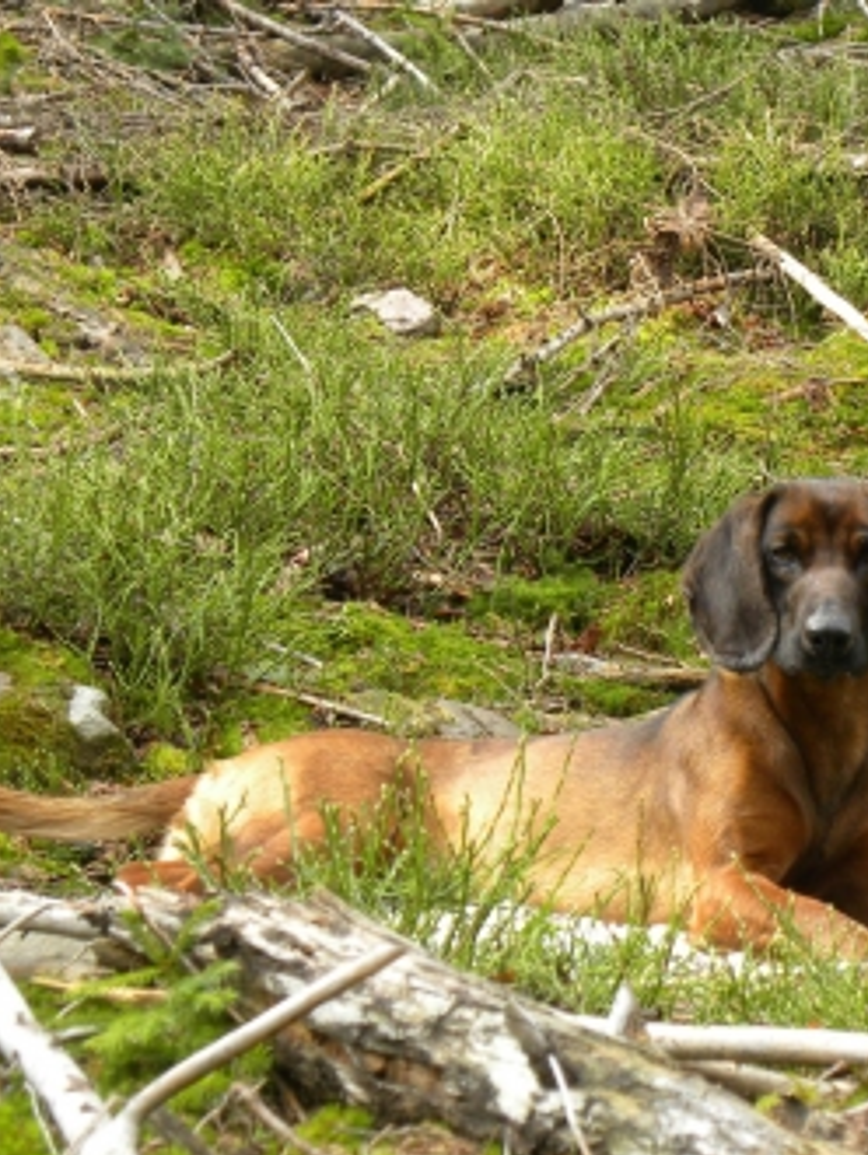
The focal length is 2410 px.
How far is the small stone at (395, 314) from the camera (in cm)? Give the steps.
Edges: (361, 294), (436, 331)
Real size ≈ 33.3 cm
Apparent size = √((436 - 361)² + (331 - 294)²) = 84 px
Depth = focal length × real size / apparent size = 2410 × 33.3 / 84 = 955.4 cm
